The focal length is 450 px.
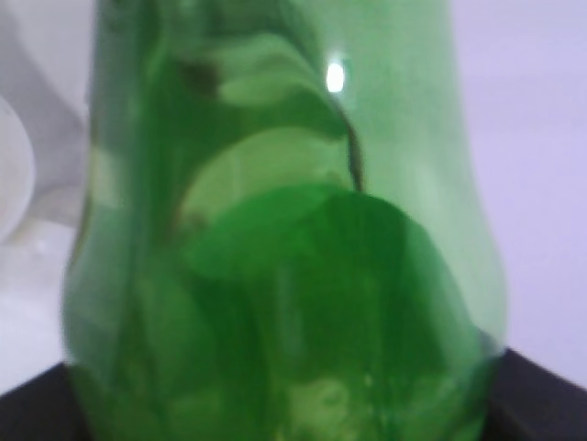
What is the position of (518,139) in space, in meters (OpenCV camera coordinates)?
(0.164, -0.047, 0.333)

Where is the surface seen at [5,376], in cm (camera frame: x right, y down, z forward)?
(-17.9, 10.6, 27.9)

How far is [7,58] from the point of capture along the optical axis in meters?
0.278

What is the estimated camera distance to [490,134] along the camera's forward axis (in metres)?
0.337

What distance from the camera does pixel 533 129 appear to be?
330 millimetres

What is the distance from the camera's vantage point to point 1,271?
10.83 inches

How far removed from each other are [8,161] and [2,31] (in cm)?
7.9

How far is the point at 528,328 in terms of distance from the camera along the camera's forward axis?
32.5 centimetres

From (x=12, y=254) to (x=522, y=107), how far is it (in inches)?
14.09

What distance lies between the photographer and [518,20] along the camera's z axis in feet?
1.100

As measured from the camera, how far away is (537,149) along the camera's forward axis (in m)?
0.329

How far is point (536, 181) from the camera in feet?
1.078

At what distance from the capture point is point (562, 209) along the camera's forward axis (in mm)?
322

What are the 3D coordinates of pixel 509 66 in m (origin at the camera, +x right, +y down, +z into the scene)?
(0.158, -0.101, 0.335)
